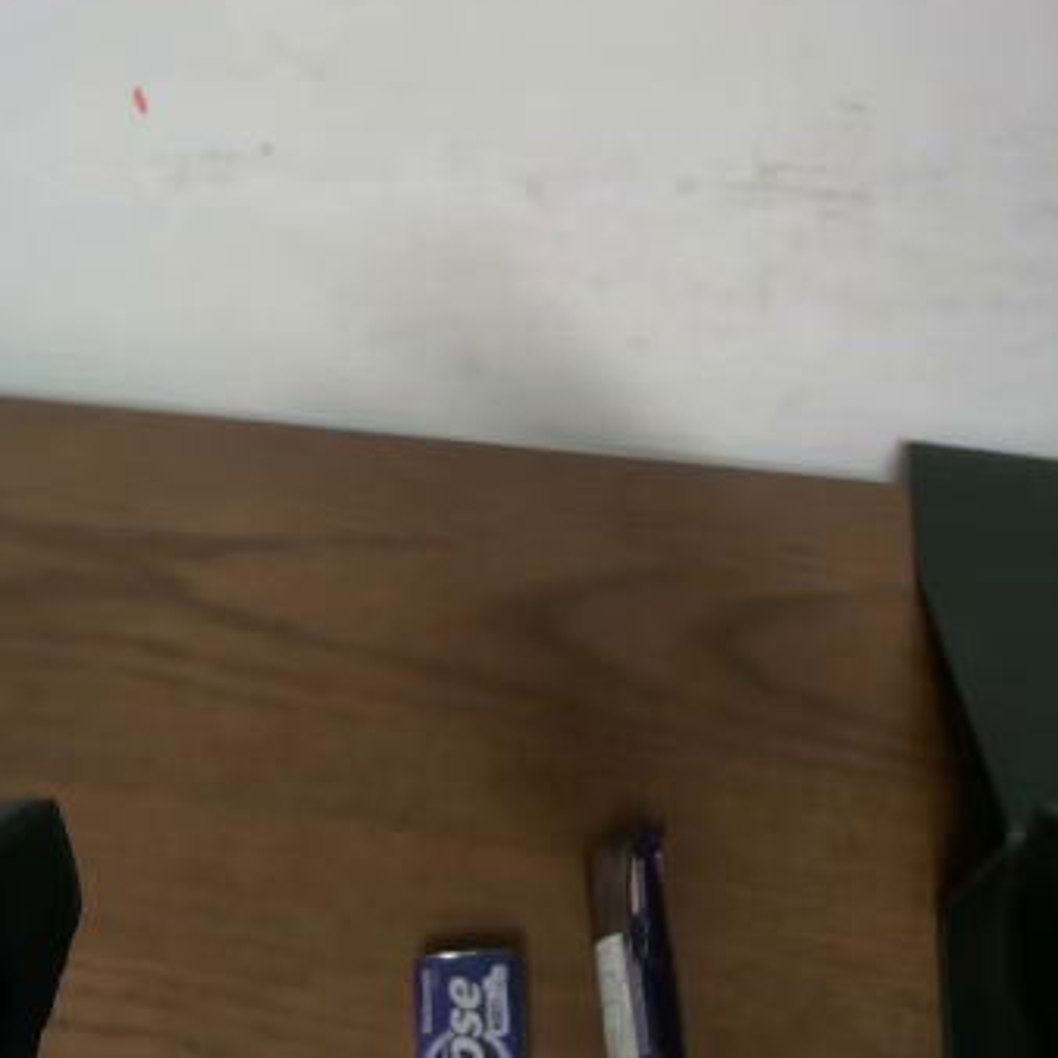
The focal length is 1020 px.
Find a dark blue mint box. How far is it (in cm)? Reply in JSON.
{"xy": [467, 981], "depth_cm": 36.3}
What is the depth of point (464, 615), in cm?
48.3
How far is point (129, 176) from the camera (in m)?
0.478
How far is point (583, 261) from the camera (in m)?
0.483
